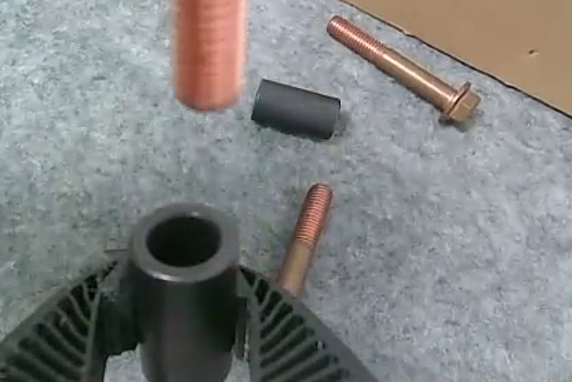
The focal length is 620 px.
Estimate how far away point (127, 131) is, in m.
0.256
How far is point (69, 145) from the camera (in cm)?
25.0
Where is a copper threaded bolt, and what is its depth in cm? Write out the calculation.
Location: (458, 105)
Edges: (336, 39), (473, 110)
Span in the image = √((473 - 336)² + (110 - 39)²) = 154 px
Physical span ≈ 6.8 cm
Distance from the camera = focal length · physical span / span in the image = 620 · 6.8 / 154 = 27.4 cm
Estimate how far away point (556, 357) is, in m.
0.233
